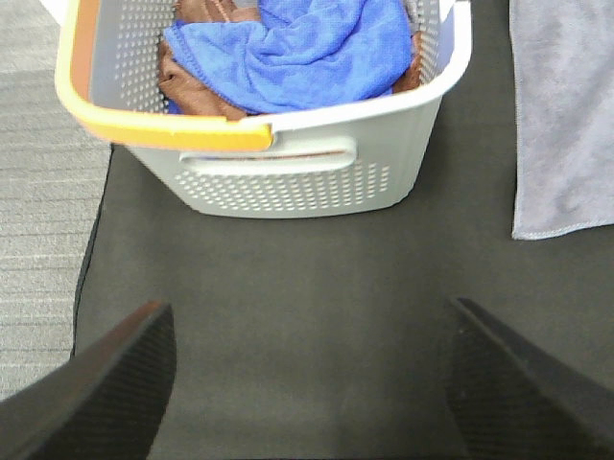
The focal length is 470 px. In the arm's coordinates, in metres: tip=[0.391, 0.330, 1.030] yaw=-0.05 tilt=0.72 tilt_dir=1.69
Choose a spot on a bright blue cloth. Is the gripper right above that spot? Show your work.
Bright blue cloth: at (298, 49)
Spot straight below the gripper: (347, 365)
Error right in the image ≈ -0.037 m
Error up in the image ≈ 0.276 m
Image right, in the arm's axes = (cos(yaw), sin(yaw)) = (cos(-0.05), sin(-0.05)) = (0.999, -0.050)
Image up, in the arm's axes = (-sin(yaw), cos(yaw)) = (0.050, 0.999)
Move = error right · image right + error up · image up = -0.037 · (0.999, -0.050) + 0.276 · (0.050, 0.999) = (-0.023, 0.278) m
Goal = tip + move = (0.391, 0.330) + (-0.023, 0.278) = (0.368, 0.608) m
Distance to move = √((-0.023)² + 0.278²) = 0.279 m
Lined up (within 0.02 m)? 0.279 ≥ 0.02, so no
